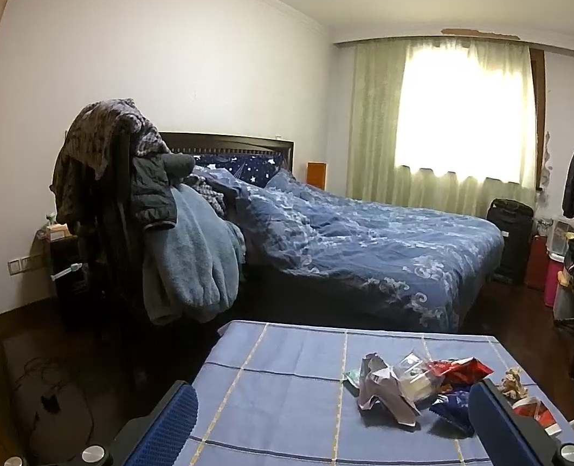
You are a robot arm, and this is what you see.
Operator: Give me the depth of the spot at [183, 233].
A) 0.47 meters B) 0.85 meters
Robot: B)
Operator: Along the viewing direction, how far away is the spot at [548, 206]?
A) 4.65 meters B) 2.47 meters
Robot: B)
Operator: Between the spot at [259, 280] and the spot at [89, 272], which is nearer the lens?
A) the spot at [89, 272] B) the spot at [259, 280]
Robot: B)
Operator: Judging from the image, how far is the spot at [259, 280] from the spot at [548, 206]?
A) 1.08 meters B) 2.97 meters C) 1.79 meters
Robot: B)
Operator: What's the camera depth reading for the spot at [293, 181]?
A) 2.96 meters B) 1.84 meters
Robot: A)
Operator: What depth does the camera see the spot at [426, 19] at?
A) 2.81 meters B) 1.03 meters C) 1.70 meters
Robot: A)
